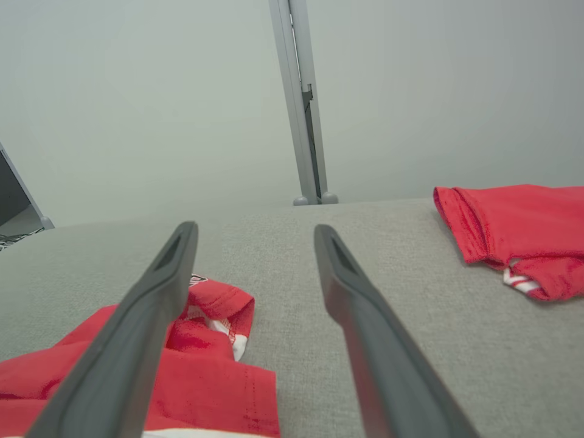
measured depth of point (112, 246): 0.430 m.
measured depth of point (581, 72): 0.556 m.
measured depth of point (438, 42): 0.570 m.
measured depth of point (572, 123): 0.600 m.
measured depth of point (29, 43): 0.677 m.
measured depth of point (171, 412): 0.170 m.
